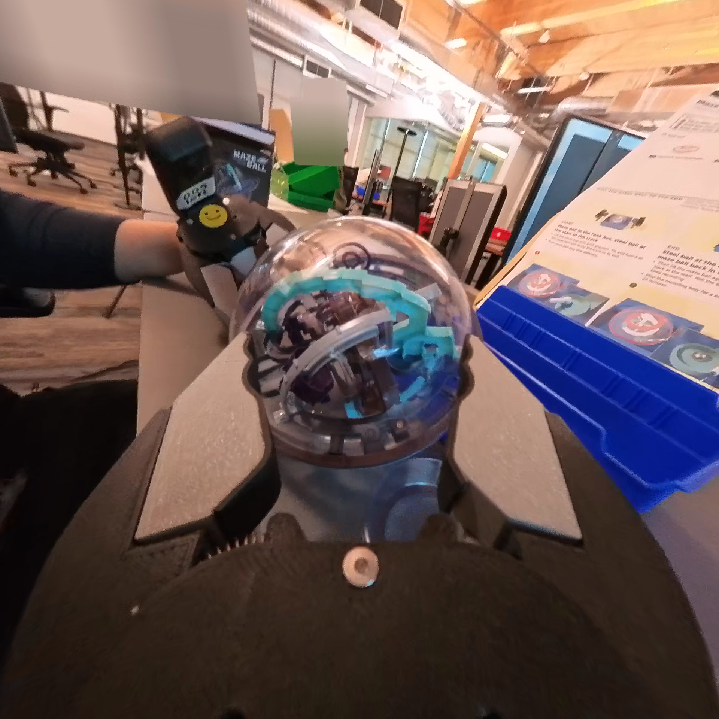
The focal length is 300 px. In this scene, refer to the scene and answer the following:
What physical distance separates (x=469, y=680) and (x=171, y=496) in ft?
0.200

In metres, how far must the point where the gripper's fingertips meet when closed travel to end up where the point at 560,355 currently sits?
0.312

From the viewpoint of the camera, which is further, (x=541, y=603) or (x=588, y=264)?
(x=588, y=264)

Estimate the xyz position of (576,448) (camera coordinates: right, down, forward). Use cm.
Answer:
(5.5, 2.2, 7.7)

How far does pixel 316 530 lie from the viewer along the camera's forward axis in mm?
174

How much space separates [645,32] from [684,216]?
239.48 inches

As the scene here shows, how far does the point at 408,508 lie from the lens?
202mm

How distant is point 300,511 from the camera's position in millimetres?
181

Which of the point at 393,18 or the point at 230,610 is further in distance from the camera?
the point at 393,18

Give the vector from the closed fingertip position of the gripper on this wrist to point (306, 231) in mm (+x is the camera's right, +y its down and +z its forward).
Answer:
(-29, -55, 11)

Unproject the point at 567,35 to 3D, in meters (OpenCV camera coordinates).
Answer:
(3.016, -4.707, 4.381)

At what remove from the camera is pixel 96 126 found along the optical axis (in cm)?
426.2

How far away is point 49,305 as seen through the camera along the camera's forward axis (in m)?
0.385

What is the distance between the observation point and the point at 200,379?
3.89 inches

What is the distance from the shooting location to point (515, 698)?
0.038 meters

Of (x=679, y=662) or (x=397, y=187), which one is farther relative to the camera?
(x=397, y=187)

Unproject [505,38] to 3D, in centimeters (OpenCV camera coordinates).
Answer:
(207.9, -457.7, 430.0)

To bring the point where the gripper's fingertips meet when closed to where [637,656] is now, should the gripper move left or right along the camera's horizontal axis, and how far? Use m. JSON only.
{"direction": "right", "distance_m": 0.041}

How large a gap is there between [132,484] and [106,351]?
1.658m

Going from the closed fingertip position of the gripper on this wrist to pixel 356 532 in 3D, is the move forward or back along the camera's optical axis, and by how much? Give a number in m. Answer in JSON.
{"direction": "forward", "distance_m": 0.026}

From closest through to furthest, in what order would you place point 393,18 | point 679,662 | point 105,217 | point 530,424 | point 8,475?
point 679,662, point 530,424, point 8,475, point 105,217, point 393,18

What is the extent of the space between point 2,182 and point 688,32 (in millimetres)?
7450

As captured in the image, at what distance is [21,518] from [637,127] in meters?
7.419

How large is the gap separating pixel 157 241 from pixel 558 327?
492 millimetres

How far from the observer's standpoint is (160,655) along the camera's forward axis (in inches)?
1.60

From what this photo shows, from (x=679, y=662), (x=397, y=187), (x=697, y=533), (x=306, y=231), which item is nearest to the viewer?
(x=679, y=662)

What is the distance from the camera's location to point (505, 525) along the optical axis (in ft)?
0.198
